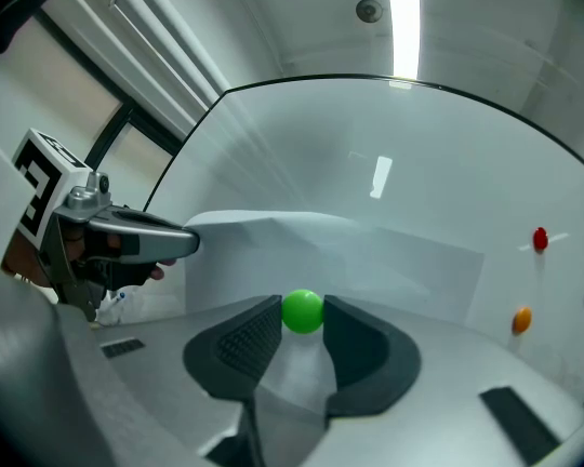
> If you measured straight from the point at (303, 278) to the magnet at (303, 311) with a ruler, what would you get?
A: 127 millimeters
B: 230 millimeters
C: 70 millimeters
C
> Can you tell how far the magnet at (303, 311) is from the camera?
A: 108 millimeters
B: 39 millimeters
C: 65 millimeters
A
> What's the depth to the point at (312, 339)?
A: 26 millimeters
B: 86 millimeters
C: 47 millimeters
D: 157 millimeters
D
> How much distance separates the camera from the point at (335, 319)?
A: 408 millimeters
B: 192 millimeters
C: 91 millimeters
C
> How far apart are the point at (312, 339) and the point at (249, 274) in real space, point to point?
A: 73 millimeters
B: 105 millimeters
B
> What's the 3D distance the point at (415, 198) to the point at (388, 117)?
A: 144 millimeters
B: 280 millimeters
A
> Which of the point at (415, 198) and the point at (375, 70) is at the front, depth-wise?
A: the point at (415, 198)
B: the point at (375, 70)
A
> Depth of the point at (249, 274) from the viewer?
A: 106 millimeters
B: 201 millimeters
B
